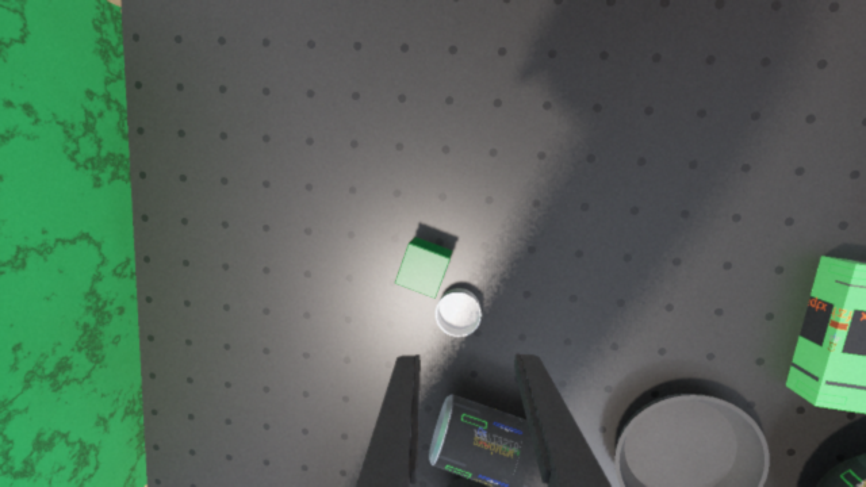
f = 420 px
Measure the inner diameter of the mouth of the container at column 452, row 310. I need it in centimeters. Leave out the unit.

4.1

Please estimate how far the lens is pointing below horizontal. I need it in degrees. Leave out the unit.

79

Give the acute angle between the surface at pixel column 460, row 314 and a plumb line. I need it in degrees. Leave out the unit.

90

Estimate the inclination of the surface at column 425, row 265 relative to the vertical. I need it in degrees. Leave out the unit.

90

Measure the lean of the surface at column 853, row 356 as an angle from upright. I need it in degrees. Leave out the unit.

90

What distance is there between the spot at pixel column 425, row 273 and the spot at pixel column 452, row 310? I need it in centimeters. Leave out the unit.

6.1

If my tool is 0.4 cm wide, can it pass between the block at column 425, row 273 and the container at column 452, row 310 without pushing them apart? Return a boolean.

True

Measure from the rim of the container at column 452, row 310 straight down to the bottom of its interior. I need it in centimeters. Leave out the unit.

1.6

